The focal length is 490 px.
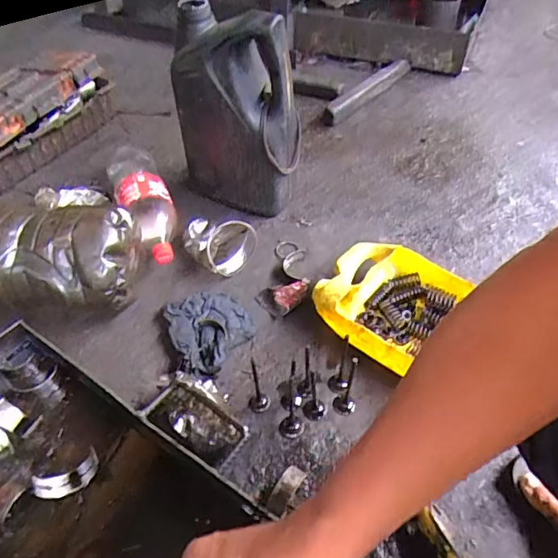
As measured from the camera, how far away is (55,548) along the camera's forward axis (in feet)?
1.76

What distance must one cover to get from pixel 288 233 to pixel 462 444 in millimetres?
643

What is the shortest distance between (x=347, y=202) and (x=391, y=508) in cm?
72.4

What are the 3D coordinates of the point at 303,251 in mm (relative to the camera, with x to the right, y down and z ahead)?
(42, -48, 836)

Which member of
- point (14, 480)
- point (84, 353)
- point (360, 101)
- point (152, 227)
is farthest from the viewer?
point (360, 101)

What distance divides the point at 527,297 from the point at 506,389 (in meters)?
0.05

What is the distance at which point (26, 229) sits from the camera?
0.68 metres

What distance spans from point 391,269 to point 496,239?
23.7 centimetres

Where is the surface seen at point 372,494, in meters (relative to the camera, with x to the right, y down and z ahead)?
(0.051, 0.116, 0.262)

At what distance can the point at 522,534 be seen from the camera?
546 millimetres

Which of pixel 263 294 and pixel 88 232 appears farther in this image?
pixel 263 294

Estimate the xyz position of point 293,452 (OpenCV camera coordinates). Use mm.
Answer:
(19, 220, 614)

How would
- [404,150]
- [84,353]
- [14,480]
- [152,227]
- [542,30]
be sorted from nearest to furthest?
[14,480], [84,353], [152,227], [404,150], [542,30]

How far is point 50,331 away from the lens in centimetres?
72.9

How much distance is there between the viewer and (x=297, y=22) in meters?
1.13

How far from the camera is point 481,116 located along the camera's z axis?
3.821ft

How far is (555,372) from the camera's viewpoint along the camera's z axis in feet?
0.84

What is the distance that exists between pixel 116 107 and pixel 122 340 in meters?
0.63

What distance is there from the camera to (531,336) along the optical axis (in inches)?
9.86

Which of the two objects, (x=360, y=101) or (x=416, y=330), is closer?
(x=416, y=330)

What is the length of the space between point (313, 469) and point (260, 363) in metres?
0.17

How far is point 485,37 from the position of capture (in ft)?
4.46

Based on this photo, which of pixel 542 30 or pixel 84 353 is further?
pixel 542 30
